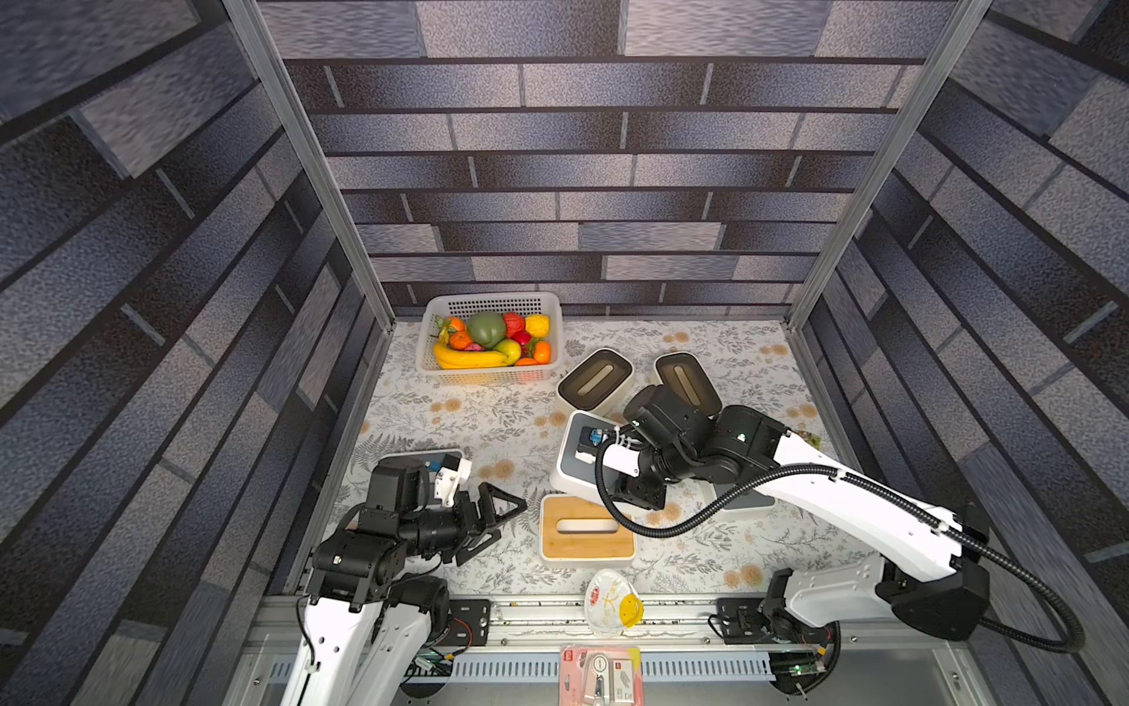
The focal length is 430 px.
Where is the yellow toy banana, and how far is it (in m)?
(447, 359), 1.020 m
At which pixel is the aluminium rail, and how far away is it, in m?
(668, 613), 0.781 m
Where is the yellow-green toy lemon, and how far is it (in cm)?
(510, 346), 106.1 cm
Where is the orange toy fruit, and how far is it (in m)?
(542, 351), 1.085 m
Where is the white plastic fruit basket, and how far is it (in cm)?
(466, 337), 110.0 cm
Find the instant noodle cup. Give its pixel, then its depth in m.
(613, 607), 0.691 m
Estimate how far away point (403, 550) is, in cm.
51.2
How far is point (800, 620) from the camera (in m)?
0.628
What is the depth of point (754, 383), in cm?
109.6
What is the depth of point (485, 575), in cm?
80.9
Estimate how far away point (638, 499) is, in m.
0.576
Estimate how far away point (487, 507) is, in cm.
58.2
